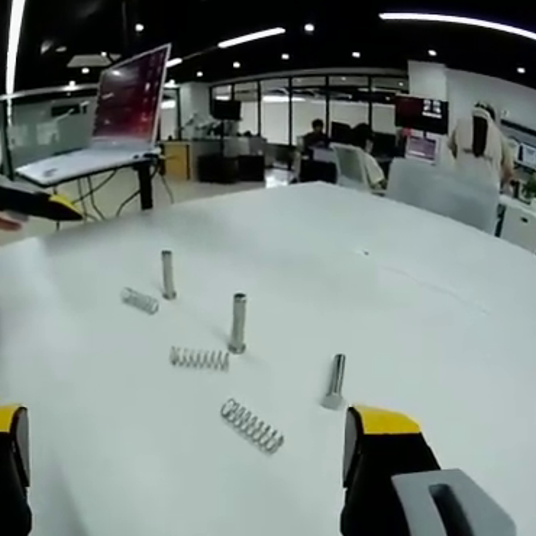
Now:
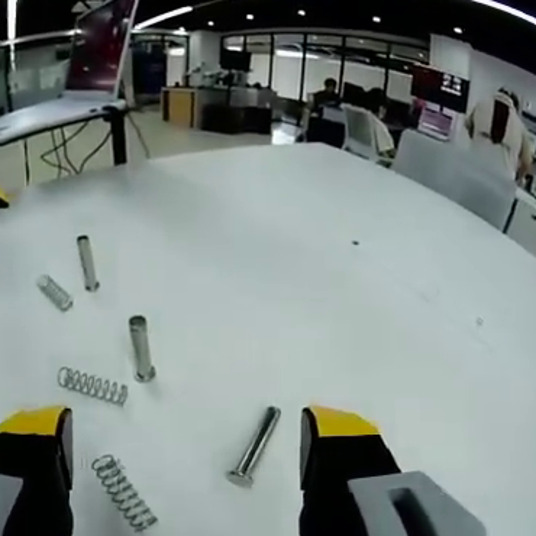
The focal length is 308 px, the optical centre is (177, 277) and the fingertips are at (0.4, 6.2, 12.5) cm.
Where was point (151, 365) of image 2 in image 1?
[243, 340]
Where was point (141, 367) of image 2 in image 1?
[236, 340]
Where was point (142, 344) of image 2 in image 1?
[241, 317]
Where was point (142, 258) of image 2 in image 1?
[202, 275]
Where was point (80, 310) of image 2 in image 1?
[164, 313]
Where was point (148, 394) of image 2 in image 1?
[242, 363]
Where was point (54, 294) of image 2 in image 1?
[140, 302]
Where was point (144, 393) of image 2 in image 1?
[239, 362]
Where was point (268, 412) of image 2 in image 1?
[336, 359]
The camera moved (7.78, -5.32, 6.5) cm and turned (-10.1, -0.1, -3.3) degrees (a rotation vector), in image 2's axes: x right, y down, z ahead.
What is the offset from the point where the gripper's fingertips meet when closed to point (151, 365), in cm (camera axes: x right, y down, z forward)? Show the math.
In image 1: (243, 340)
Lens distortion: small
Without the rotation = (243, 340) rotated by (10.1, 0.1, 3.3) degrees = (240, 288)
Shift in x = 240 - 151 = 89 px
Pixels from centre = 240 - 177 = 63 px
Depth = (focal length * move right - pixels from centre * move ahead) / shift = (308 * 7.78 - 63 * 6.5) / 89 = (2396.24 - 409.5) / 89 = 1986.74 / 89 = 22.3 cm
Right of the camera ≈ -1.9 cm
Down from the camera ≈ 6.6 cm
Offset = (right, down, depth) - fingertips = (-1.9, 6.6, 22.3) - (0.4, 6.2, 12.5) = (-2.3, 0.4, 9.8) cm
Between the fingers? no
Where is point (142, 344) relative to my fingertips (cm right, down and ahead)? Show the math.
In image 1: (241, 317)
Lens distortion: small
Without the rotation = (241, 317) rotated by (10.1, 0.1, 3.3) degrees = (240, 266)
Shift in x = 240 - 142 = 98 px
Pixels from centre = 240 - 177 = 63 px
Depth = (focal length * move right - pixels from centre * move ahead) / shift = (308 * 7.78 - 63 * 6.5) / 98 = (2396.24 - 409.5) / 98 = 1986.74 / 98 = 20.3 cm
Right of the camera = (x - centre x) * depth / focal length = (142 - 177) * 20.3 / 308 = -2.3 cm
Down from the camera = (y - centre y) * depth / focal length = (344 - 277) * 20.3 / 308 = 4.4 cm
Offset = (right, down, depth) - fingertips = (-2.3, 4.4, 20.3) - (0.4, 6.2, 12.5) = (-2.7, -1.8, 7.8) cm
Between the fingers? no
